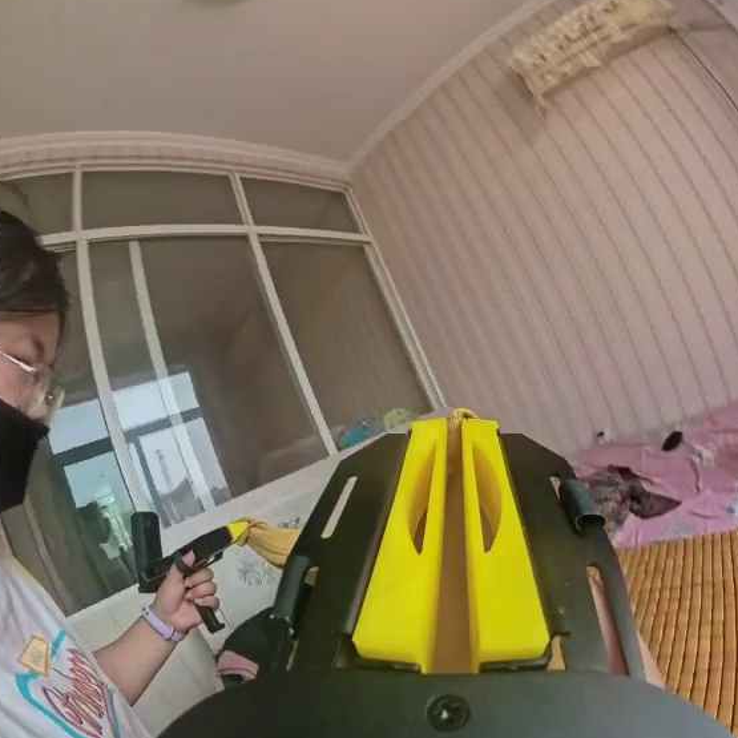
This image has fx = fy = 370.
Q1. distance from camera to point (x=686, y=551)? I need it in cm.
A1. about 63 cm

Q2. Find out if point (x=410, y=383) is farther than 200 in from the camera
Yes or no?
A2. no

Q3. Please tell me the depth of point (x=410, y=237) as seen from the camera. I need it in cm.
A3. about 241 cm

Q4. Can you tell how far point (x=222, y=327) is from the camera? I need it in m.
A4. about 1.89 m

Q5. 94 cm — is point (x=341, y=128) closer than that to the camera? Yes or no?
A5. no

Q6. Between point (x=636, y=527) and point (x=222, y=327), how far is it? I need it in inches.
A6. about 78 in

